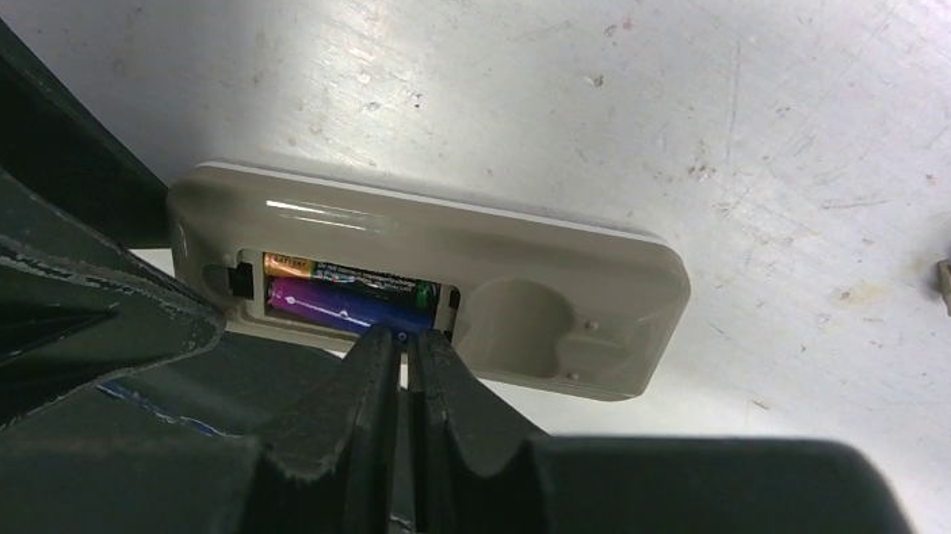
If something struck the purple-blue battery located at x=331, y=306 on its left as seen in the photo, would the purple-blue battery located at x=331, y=306 move toward the edge or the middle of the frame?
(1) the edge
(2) the middle
=> 2
Does hugging the right side of the frame give less or more clearance from the purple-blue battery located at x=331, y=306 than hugging the left side?
(1) more
(2) less
=> 1
